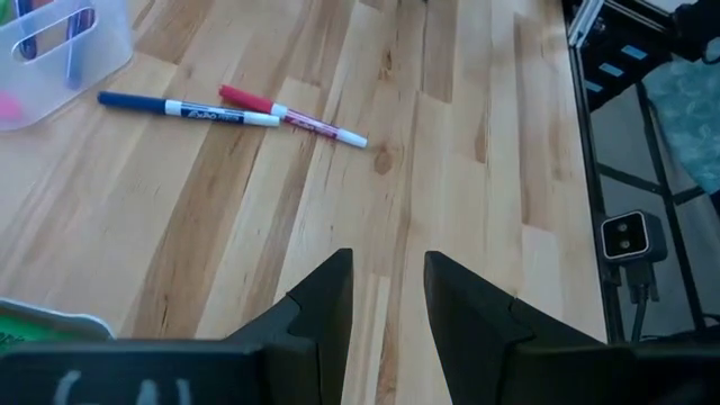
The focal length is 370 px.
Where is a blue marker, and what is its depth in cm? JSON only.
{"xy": [165, 107], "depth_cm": 28.8}
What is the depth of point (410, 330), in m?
0.29
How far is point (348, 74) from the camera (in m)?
0.37
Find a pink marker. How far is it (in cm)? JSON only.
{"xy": [243, 99], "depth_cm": 31.4}
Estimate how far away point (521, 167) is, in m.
0.40
